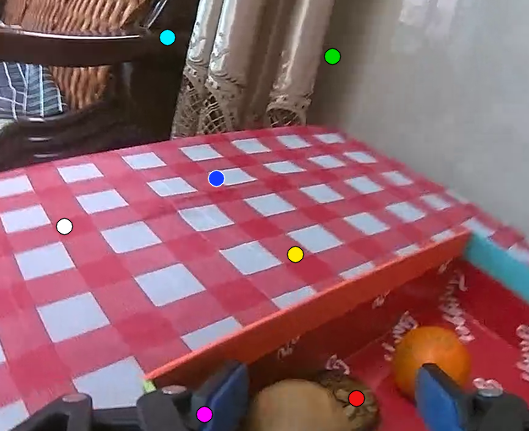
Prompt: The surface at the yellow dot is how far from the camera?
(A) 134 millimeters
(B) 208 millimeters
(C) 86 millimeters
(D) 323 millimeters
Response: D

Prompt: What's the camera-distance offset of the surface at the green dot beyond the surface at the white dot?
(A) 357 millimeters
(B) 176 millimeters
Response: A

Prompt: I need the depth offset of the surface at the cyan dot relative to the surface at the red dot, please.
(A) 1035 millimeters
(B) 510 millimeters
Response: B

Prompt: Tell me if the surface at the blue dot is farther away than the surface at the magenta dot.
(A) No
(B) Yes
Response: B

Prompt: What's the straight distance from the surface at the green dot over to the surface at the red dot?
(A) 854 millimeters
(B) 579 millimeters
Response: B

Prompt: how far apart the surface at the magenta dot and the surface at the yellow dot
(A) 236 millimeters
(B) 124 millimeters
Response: A

